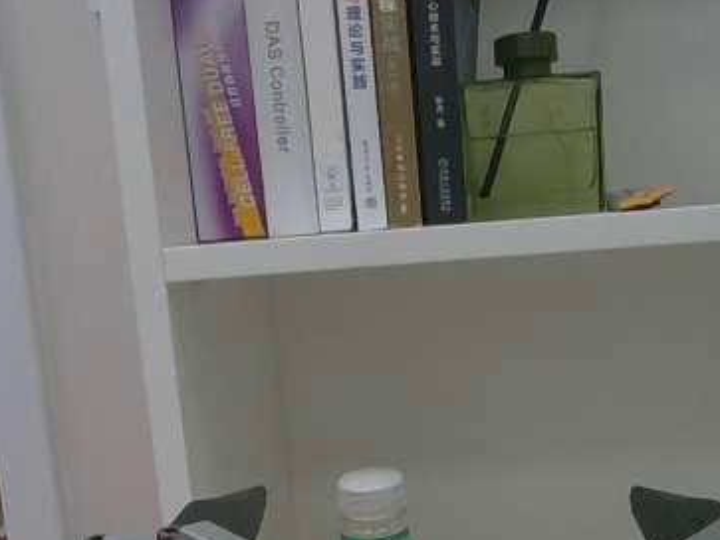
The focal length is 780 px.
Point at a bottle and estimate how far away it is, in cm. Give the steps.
Pixel: (369, 495)
Endpoints: (341, 522), (404, 517)
Size in pixels = √((404 - 341)² + (522 - 517)²) = 63 px
Real size ≈ 3.6 cm
Distance from the camera = focal length · real size / size in pixels = 780 · 3.6 / 63 = 44.6 cm
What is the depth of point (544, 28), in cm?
61.6
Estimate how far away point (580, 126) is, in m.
0.500
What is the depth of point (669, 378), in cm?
64.7
